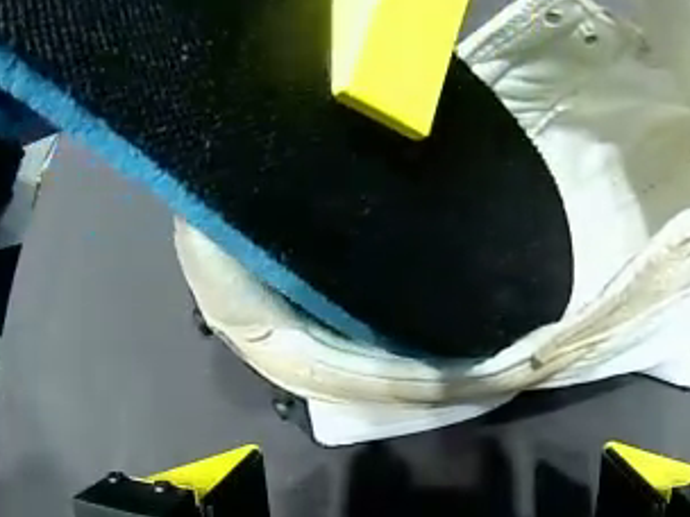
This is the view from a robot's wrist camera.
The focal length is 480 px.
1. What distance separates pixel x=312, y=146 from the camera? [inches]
2.7 in.
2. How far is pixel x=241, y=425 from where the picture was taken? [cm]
20.0 cm.
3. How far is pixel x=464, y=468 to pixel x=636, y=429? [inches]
2.8 in.
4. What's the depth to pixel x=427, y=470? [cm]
17.2 cm.
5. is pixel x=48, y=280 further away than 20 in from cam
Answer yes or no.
No.
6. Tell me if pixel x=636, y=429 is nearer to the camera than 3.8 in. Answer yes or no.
No.
